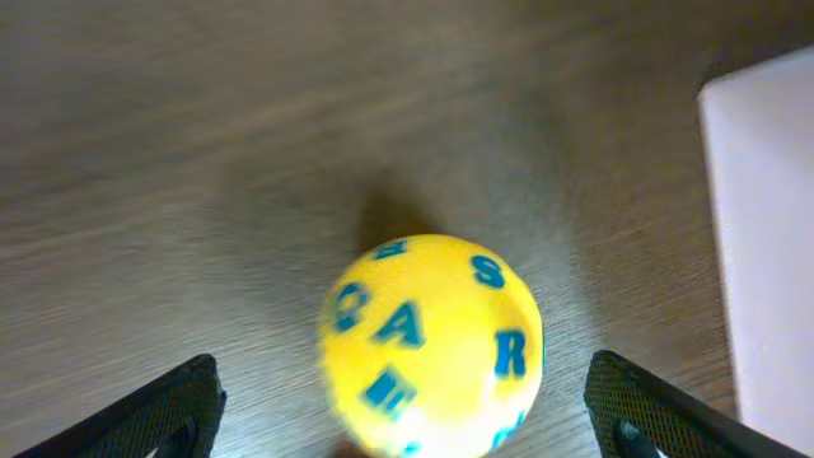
Prompt: My fingers vs the yellow ball at 434,344: how far apart, left to right (millimeters)?
Response: Right: 7 mm.

